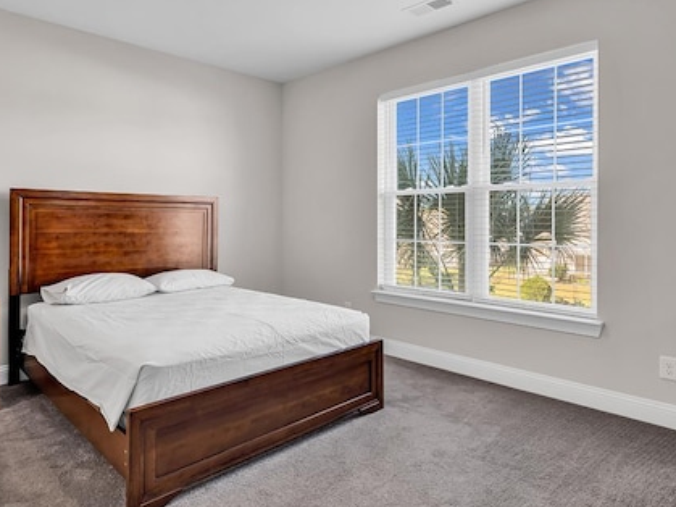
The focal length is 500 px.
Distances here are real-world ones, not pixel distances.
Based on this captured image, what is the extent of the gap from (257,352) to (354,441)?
733 mm

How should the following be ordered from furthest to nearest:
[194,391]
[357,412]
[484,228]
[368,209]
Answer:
[368,209] > [484,228] > [357,412] > [194,391]

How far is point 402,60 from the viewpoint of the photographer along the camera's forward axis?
403cm

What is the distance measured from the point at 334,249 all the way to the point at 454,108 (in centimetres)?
166

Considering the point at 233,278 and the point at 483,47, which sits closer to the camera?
the point at 483,47

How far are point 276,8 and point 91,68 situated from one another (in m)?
1.58

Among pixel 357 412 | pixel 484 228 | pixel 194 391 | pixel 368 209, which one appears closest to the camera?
pixel 194 391

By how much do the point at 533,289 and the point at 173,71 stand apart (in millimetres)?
3431

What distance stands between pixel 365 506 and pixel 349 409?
33.1 inches

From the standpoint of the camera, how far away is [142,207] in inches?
157

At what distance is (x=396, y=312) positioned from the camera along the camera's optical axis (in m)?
4.20

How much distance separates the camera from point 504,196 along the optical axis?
3.55 metres

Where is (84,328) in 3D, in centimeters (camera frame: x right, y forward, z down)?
(-134, 259, 39)

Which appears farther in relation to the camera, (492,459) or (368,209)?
(368,209)

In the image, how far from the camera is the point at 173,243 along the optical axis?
4.19 m

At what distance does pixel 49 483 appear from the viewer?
7.13 ft

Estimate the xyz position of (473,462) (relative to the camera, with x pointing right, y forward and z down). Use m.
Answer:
(0.64, 2.46, 1.00)

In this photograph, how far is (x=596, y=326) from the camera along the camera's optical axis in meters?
3.08

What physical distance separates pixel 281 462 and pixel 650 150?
103 inches

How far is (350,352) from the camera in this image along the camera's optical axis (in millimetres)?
2894

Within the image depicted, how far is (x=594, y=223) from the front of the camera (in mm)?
3115

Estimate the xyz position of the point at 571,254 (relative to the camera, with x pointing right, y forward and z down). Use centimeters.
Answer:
(149, 325, 0)

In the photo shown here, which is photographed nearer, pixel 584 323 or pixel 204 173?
pixel 584 323
